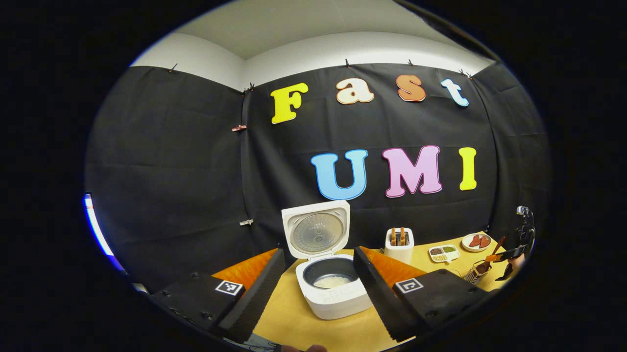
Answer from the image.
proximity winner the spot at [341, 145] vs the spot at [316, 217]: The spot at [316, 217]
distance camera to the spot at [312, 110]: 89 centimeters
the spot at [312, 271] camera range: 48 centimeters
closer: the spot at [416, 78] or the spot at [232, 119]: The spot at [416, 78]
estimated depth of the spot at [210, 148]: 78 centimeters
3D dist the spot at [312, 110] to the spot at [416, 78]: 78 centimeters
